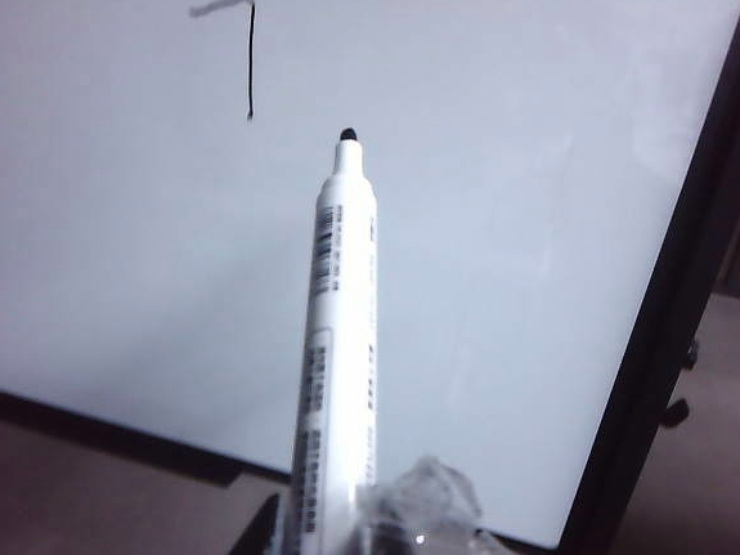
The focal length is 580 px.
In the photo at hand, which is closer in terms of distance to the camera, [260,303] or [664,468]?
[260,303]

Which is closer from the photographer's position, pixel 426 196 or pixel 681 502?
pixel 426 196

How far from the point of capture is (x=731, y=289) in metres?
2.907

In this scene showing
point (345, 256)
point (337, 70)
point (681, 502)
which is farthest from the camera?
point (681, 502)

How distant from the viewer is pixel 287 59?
43.0 cm

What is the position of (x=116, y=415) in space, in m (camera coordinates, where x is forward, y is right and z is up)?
(0.600, -0.256, -0.139)

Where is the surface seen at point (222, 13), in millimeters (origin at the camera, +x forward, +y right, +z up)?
(430, -107, 191)

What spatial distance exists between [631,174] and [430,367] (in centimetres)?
21.6

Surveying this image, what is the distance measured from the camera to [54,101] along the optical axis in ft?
1.609

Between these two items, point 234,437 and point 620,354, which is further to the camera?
point 234,437

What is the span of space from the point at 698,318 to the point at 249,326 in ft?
1.171

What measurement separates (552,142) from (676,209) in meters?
0.095

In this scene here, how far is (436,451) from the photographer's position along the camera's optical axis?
1.708 feet

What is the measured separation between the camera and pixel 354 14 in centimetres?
40.8

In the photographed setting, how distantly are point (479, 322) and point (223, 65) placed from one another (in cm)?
27.9

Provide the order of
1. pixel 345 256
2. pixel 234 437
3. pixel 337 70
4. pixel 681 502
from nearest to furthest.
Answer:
1. pixel 345 256
2. pixel 337 70
3. pixel 234 437
4. pixel 681 502

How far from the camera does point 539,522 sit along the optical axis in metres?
0.523

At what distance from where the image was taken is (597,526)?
0.492 metres

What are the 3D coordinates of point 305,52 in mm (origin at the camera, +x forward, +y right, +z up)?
(425, -46, 162)

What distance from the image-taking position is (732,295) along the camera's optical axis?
2912 mm

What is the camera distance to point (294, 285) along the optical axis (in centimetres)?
49.6

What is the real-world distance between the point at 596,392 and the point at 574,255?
0.117 meters

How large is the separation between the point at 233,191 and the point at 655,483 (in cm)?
157.3
